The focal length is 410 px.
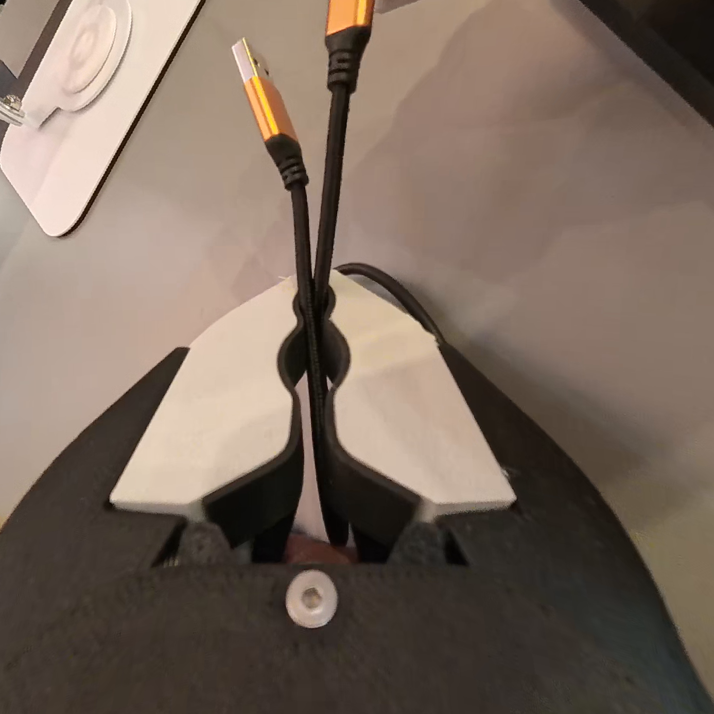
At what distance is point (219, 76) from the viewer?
192 millimetres

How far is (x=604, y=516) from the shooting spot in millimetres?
68

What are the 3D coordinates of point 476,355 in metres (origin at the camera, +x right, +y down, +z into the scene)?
(0.034, -0.002, 0.128)

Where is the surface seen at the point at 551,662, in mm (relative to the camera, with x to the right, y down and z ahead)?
(20, 31, 50)

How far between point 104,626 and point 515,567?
0.168ft

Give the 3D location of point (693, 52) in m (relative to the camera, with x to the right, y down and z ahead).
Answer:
(0.081, -0.075, 0.101)

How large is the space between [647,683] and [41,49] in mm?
482

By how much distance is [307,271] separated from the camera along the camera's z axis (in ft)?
0.35

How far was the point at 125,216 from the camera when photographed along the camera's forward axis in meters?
0.21

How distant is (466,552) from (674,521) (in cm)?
7.2

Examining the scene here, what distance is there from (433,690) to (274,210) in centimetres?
16.0

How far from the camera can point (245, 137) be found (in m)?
0.18

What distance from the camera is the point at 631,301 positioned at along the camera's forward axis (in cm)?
11.3

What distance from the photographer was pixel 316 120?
163mm

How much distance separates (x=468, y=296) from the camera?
130 millimetres

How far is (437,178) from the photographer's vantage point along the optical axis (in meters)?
0.14
